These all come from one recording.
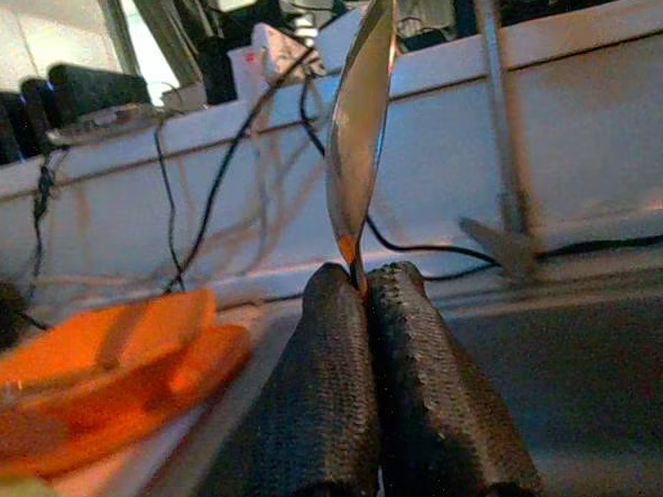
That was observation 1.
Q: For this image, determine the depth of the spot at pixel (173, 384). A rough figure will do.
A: The distance from the camera to the spot at pixel (173, 384) is 37 cm.
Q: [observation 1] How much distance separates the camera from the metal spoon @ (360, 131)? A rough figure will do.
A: The metal spoon @ (360, 131) is at a depth of 10 cm.
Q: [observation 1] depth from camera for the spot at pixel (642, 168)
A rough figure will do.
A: Looking through the camera, the spot at pixel (642, 168) is about 43 cm away.
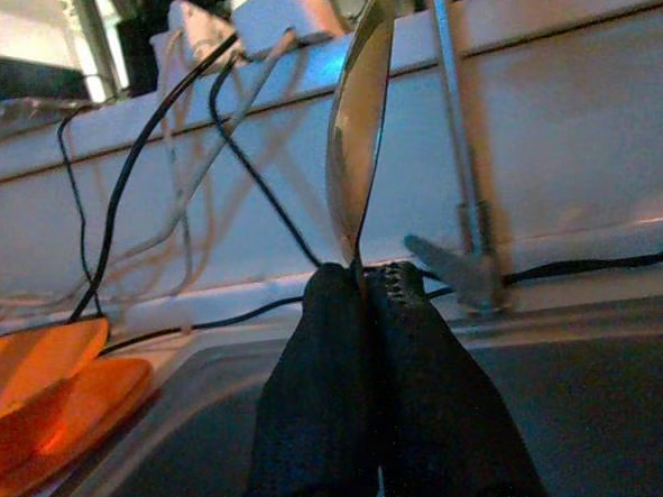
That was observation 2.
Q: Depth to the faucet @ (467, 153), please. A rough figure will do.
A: The z-distance from the camera to the faucet @ (467, 153) is 32 cm.
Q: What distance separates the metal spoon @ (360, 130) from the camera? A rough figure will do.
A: The distance between the camera and the metal spoon @ (360, 130) comes out to 11 cm.
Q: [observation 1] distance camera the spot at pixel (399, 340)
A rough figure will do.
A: From the lens, the spot at pixel (399, 340) is about 7 cm away.
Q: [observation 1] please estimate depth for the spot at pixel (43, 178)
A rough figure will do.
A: The spot at pixel (43, 178) is at a depth of 54 cm.
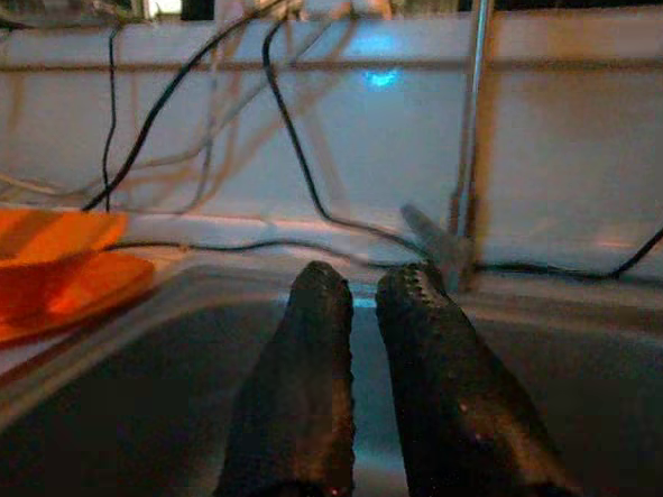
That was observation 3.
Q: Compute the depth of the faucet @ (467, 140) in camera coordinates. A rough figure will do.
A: Looking through the camera, the faucet @ (467, 140) is about 37 cm away.
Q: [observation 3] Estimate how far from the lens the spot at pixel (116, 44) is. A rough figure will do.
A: The spot at pixel (116, 44) lies at roughly 46 cm from the camera.
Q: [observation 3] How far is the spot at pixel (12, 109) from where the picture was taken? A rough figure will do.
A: From where the picture was taken, the spot at pixel (12, 109) is about 53 cm away.
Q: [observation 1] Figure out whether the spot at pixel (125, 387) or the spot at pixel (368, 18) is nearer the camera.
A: Comparing the spot at pixel (368, 18) with the spot at pixel (125, 387), the nearer to the camera is the spot at pixel (368, 18).
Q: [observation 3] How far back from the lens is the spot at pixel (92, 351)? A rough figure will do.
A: The camera depth at the spot at pixel (92, 351) is 31 cm.
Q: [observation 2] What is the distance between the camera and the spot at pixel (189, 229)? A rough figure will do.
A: The camera sees the spot at pixel (189, 229) at a depth of 46 cm.
